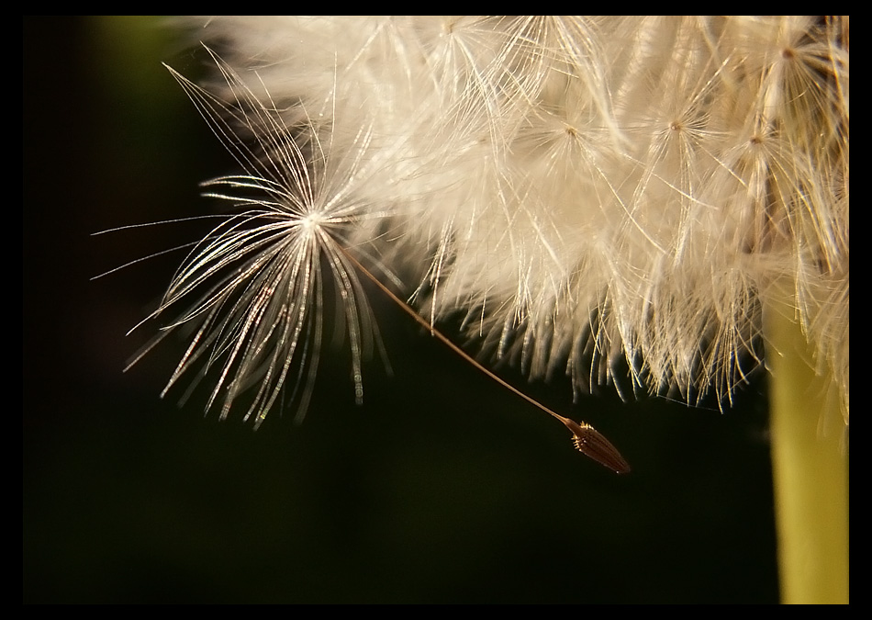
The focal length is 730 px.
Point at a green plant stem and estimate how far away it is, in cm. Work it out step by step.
Pixel: (807, 467)
Edges: (788, 305), (821, 603)
Apparent size = sqrt((821 - 788)^2 + (603 - 305)^2) = 300 px
Real size: about 1.1 cm
Distance = focal length * real size / apparent size = 730 * 1.1 / 300 = 2.7 cm
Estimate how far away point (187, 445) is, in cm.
3.5
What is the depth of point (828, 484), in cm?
2.8
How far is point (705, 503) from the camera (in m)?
0.037
